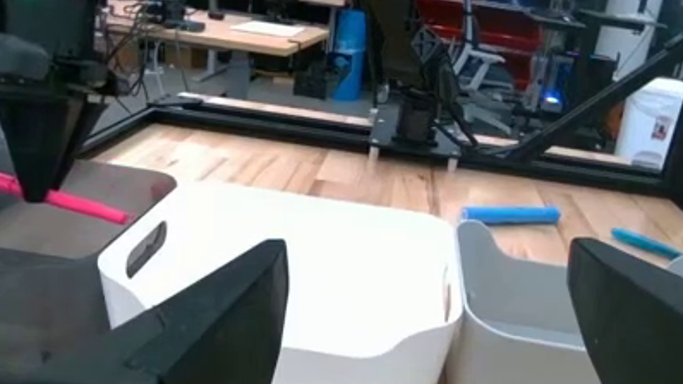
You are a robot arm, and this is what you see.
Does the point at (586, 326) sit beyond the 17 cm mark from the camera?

nope

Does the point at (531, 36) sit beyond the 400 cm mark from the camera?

nope

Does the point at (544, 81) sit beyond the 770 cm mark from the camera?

nope

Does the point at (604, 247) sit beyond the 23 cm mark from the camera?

nope

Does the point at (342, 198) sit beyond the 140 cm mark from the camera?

nope

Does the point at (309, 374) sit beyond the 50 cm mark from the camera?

nope

